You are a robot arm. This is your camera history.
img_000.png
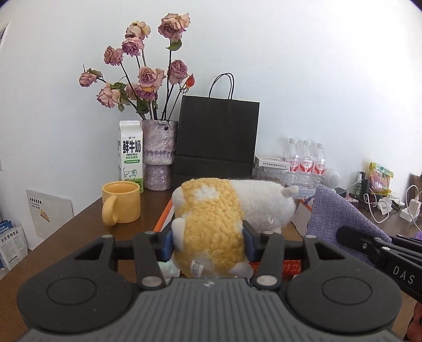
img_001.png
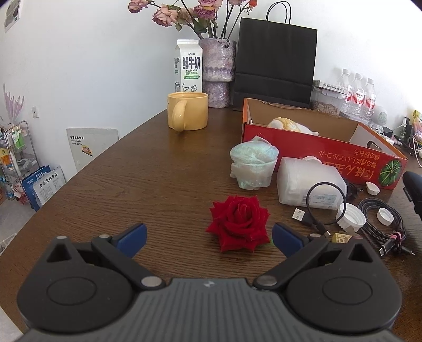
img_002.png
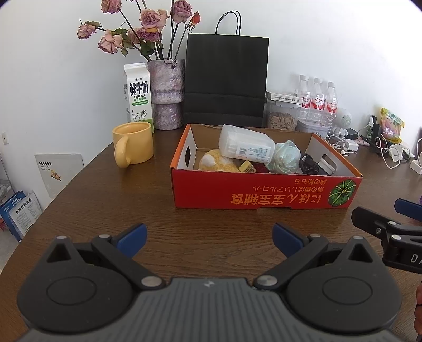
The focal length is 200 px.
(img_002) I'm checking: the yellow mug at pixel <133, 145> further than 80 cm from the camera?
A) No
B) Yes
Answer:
A
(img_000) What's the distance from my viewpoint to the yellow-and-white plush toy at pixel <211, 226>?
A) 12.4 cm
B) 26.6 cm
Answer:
A
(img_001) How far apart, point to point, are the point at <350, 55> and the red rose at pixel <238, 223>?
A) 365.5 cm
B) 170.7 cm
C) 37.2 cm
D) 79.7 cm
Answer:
D
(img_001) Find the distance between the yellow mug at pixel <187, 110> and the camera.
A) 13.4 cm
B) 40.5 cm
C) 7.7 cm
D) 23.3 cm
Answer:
B
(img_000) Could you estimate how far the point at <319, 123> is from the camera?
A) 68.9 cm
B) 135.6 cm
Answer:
A
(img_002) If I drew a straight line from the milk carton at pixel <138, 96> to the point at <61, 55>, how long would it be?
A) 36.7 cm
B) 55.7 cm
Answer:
B
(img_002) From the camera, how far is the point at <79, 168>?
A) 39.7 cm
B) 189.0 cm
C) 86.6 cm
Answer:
C
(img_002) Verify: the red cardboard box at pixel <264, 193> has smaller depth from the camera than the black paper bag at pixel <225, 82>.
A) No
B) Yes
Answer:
B
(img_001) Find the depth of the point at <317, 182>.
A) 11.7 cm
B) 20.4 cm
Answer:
B
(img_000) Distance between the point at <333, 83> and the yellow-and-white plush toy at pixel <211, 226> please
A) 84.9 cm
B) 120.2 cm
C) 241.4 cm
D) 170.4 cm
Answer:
A
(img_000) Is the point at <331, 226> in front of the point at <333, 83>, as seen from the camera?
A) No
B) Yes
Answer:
B
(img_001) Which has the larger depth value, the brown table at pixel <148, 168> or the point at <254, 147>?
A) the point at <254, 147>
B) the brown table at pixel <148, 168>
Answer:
B
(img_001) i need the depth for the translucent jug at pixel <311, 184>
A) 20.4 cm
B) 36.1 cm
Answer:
A
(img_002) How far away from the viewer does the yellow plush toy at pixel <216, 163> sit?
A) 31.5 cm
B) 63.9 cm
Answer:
A
